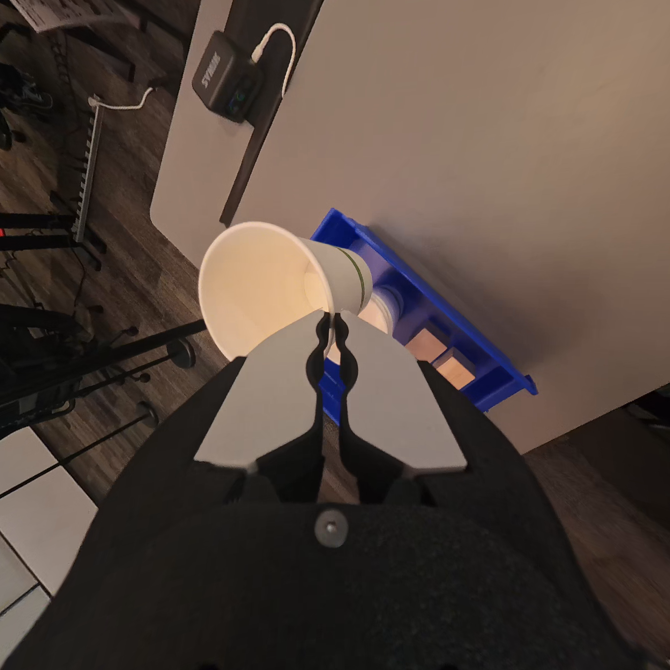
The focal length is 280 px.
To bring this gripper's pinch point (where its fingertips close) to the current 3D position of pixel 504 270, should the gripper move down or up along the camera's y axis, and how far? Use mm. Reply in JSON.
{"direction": "up", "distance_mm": 68}

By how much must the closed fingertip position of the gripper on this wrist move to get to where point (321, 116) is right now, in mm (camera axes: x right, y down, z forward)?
(-16, -278, 226)

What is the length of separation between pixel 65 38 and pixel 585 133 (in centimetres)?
242.6

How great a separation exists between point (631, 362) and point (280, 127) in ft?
1.733

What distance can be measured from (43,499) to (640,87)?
17.297ft

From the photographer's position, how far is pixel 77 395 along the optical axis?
1407 mm

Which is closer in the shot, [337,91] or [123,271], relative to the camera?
[337,91]

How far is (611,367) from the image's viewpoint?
32.4 cm

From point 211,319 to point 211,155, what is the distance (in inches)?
17.08

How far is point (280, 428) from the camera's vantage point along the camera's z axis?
71mm

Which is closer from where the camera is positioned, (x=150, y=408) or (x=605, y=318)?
(x=605, y=318)

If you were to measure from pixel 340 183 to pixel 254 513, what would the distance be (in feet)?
1.358

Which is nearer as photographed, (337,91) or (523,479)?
(523,479)

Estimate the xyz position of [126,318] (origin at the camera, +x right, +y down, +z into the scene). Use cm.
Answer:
(-151.3, -11.8, 204.0)

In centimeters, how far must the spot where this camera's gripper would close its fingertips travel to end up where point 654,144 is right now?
35.6

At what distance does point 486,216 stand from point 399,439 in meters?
0.348

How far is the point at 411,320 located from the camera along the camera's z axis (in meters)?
0.402

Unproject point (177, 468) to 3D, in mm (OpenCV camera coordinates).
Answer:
(-35, 29, 62)

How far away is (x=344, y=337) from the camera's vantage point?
11.3 centimetres

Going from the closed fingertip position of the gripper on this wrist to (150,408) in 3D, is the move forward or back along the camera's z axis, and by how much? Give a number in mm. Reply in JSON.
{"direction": "forward", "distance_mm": 2147}

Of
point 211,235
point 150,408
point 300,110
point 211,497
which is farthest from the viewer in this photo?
point 150,408

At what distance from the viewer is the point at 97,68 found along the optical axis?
1.438m

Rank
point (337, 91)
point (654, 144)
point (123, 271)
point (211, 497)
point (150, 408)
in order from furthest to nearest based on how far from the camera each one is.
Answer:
point (150, 408) > point (123, 271) > point (337, 91) > point (654, 144) > point (211, 497)

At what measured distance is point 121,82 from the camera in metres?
1.403

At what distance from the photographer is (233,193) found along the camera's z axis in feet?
1.519

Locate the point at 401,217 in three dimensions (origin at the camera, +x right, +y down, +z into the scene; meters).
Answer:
(0.087, -0.154, 0.368)

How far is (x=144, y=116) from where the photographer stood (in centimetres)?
141.4
